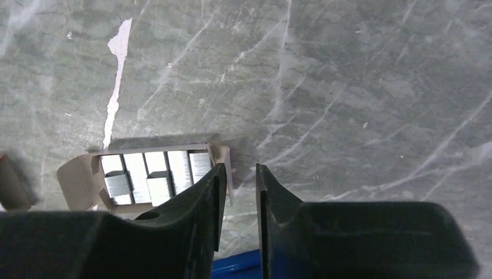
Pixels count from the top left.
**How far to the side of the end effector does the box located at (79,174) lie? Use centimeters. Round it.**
10cm to the left

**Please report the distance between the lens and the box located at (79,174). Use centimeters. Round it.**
15cm

